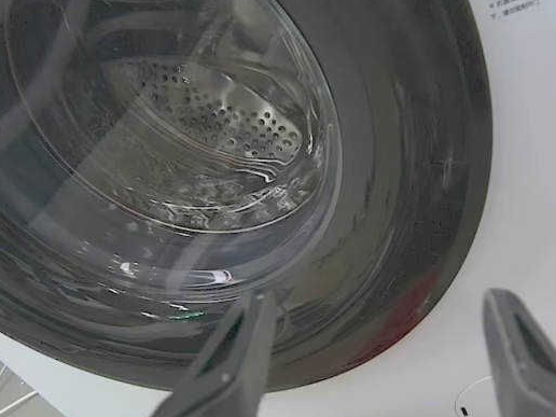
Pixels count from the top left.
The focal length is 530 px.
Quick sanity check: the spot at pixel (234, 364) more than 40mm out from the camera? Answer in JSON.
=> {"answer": true}
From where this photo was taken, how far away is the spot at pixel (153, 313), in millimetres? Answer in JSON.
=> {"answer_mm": 507}
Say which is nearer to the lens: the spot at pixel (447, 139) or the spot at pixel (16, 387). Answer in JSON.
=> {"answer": "spot at pixel (447, 139)"}
